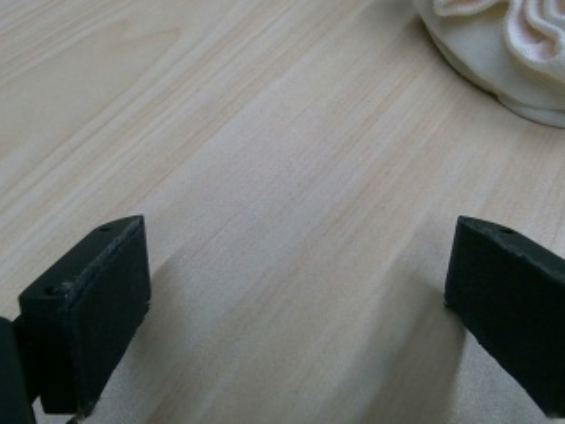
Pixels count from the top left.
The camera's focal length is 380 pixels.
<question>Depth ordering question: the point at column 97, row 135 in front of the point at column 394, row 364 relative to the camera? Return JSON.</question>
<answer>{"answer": false}</answer>
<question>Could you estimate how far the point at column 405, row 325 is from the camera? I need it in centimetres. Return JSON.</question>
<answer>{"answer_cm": 10.0}</answer>
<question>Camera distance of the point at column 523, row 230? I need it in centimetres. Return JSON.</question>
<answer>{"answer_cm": 11.5}</answer>
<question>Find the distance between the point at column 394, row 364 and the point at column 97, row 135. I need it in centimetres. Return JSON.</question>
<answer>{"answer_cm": 11.4}</answer>
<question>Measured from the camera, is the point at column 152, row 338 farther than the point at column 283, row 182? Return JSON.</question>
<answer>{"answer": false}</answer>
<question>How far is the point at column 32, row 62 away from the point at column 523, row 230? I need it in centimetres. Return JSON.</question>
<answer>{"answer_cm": 17.9}</answer>
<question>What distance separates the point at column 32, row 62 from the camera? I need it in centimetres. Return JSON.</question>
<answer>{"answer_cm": 14.0}</answer>
